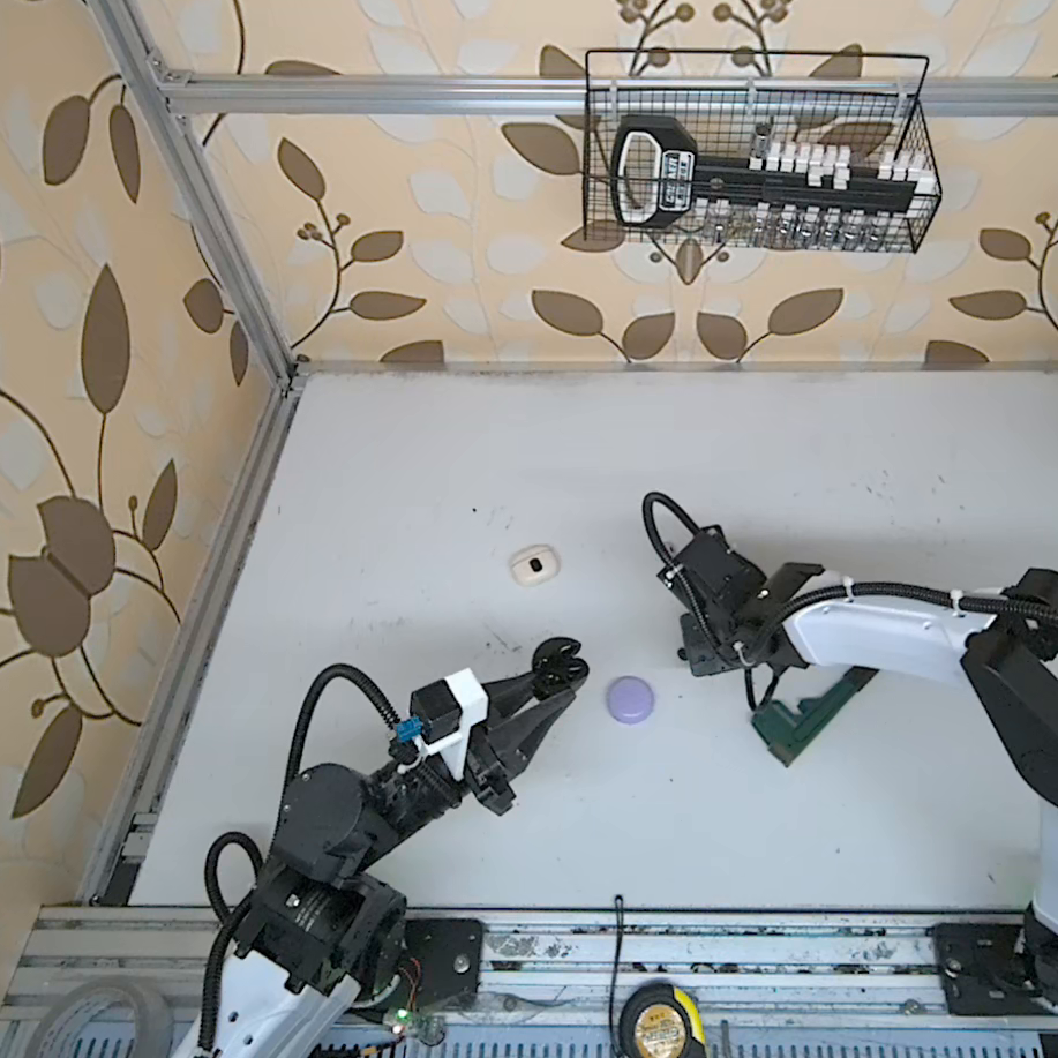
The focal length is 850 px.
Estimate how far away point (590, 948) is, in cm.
76.5
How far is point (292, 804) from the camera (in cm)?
57.6
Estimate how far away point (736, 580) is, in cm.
74.8
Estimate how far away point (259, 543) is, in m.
1.05
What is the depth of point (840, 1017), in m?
0.73
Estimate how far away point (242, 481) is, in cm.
116.4
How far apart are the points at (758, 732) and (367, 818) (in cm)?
43.2
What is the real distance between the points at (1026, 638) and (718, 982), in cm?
44.0
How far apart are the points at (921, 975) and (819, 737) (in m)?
0.22
